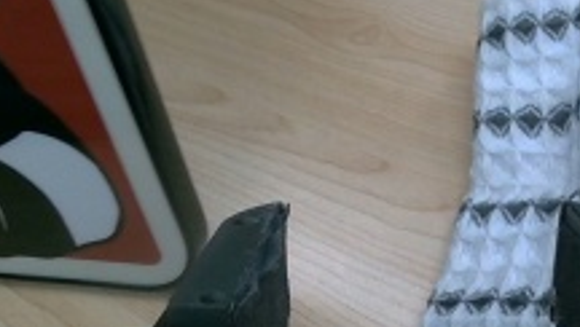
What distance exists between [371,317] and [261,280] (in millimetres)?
115

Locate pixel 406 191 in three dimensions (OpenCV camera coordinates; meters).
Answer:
(0.043, 0.010, 0.211)

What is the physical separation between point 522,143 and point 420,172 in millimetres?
40

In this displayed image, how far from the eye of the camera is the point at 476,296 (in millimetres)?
164

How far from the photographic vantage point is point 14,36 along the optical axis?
16.5 cm

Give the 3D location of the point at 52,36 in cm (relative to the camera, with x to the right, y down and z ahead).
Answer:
(-5.9, -3.2, 16.2)

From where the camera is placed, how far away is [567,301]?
0.282 feet

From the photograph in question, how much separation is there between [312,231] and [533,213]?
7.8 centimetres

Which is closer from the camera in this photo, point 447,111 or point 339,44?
point 447,111

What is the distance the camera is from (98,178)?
0.188 metres

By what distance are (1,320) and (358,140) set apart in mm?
149

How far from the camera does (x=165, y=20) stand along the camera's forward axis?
1.012 feet

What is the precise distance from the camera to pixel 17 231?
0.214m

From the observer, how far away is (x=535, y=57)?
19.7 cm

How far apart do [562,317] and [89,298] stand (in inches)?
7.04

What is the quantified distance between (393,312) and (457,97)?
0.308 feet

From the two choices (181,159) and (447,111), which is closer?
(181,159)

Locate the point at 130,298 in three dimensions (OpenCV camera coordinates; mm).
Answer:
(-57, 49, 216)

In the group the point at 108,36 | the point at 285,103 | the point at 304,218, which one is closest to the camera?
the point at 108,36

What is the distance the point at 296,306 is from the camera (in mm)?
196

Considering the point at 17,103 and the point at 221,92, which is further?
the point at 221,92

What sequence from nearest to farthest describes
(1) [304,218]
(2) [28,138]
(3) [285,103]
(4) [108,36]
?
1. (4) [108,36]
2. (2) [28,138]
3. (1) [304,218]
4. (3) [285,103]

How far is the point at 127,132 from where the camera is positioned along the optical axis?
0.571 feet
